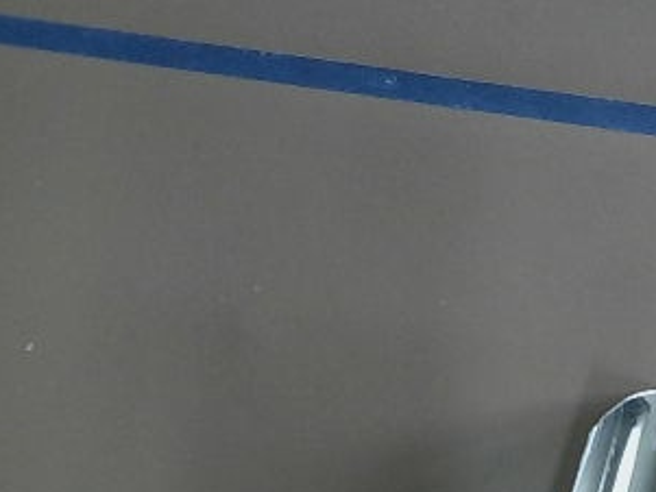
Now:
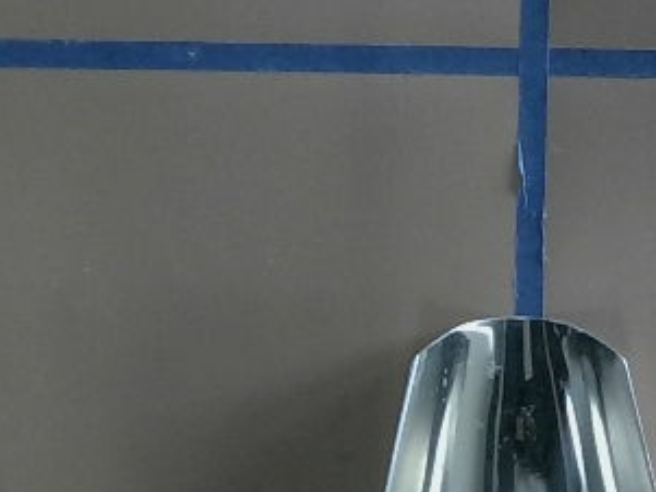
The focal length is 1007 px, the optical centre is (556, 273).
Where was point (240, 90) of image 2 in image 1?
[434, 125]
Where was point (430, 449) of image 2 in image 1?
out of view
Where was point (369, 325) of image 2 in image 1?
[536, 380]
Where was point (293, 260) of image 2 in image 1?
[467, 304]
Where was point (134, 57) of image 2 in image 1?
[330, 78]
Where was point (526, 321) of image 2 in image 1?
out of view
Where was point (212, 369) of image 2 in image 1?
[372, 404]
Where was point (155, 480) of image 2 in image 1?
out of view
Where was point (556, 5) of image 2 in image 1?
out of view
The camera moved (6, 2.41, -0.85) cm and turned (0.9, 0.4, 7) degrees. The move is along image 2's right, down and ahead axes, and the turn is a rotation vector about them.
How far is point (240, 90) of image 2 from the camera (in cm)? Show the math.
In image 1: (434, 125)
Lens distortion: small
Without the rotation = (434, 125) rotated by (-0.9, -0.4, -7) degrees = (411, 157)
Parallax in x = 411 - 240 = 171 px
Pixels from centre = 411 - 556 = -145 px
Depth = (focal length × move right - pixels from centre × move ahead) / parallax = (1007 × 6 - (-145) × (-0.85)) / 171 = (6042 - 123.25) / 171 = 5918.75 / 171 = 34.6 cm
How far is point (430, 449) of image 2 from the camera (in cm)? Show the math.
In image 1: out of view, so can't triangulate
Depth by eye ≈ 32.4 cm
